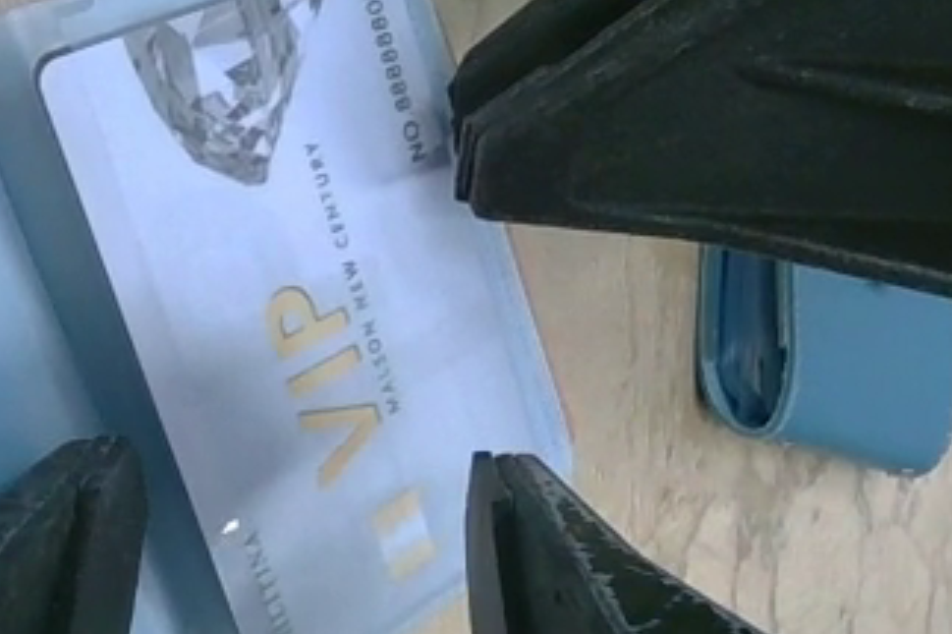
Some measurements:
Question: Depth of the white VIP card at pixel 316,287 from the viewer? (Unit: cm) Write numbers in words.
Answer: seventeen centimetres

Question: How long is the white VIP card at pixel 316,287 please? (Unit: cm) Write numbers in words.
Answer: nine centimetres

